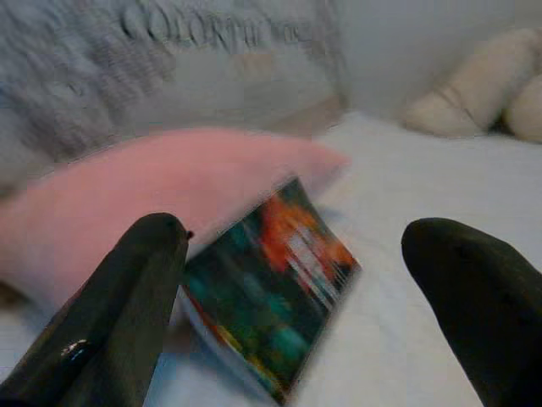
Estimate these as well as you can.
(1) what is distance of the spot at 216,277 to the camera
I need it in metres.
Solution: About 0.276 m from the camera.
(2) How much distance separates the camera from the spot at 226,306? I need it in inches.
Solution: Around 10.7 in.
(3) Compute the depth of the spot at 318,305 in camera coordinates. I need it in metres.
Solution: About 0.340 m from the camera.
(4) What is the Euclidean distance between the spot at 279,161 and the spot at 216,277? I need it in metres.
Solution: About 0.184 m, straight-line.
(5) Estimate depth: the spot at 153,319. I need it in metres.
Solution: Maybe 0.076 m.
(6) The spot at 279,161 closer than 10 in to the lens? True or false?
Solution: False.
